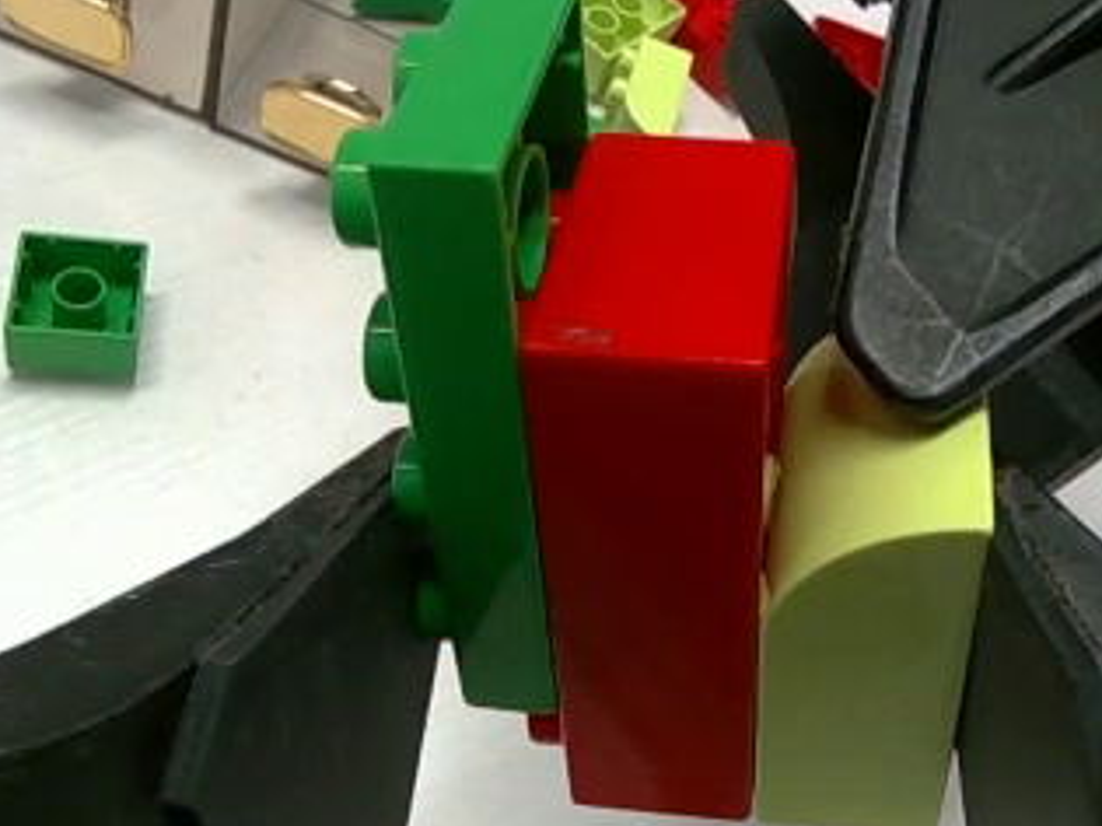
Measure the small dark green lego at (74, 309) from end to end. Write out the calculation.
Physical span ≈ 3.8 cm
Edges: (67, 380), (81, 241)
Span in pixels = √((81 - 67)² + (380 - 241)²) = 140 px
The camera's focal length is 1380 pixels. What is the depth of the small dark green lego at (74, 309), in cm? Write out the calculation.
Depth = focal length · physical span / span in pixels = 1380 · 3.8 / 140 = 37.5 cm
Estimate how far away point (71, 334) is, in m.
0.350
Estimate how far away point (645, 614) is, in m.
0.123
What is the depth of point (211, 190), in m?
0.417
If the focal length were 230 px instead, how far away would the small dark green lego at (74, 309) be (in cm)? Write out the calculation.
Depth = focal length · physical span / span in pixels = 230 · 3.8 / 140 = 6.2 cm
